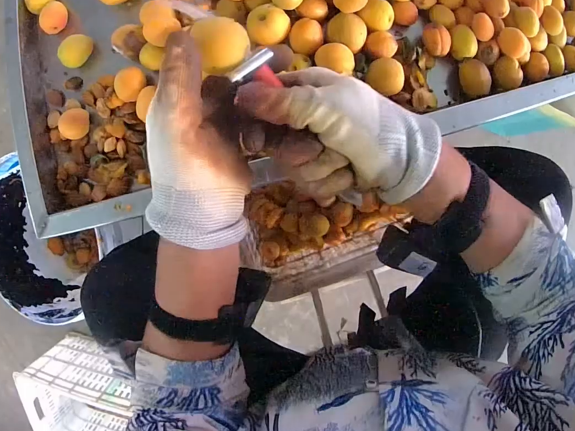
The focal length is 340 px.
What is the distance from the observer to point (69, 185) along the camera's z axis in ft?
1.134

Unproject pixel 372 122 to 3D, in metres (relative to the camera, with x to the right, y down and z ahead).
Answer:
(0.053, -0.054, 0.194)

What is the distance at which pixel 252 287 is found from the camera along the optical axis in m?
0.301

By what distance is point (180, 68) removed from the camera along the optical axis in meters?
0.176

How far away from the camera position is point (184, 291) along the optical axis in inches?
8.85

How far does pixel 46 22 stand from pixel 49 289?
1.774ft

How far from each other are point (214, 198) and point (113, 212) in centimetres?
17.0

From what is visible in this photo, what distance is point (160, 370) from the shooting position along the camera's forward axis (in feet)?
0.812

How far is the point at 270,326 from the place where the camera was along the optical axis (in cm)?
84.6

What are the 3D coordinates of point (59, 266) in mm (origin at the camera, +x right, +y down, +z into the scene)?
(-497, 132, 623)

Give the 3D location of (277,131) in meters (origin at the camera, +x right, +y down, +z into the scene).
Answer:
(-0.006, -0.055, 0.218)

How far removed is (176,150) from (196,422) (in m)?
0.232

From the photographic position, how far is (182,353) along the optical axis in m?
0.247

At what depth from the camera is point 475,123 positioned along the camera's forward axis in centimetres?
30.8

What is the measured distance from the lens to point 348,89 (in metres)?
0.197
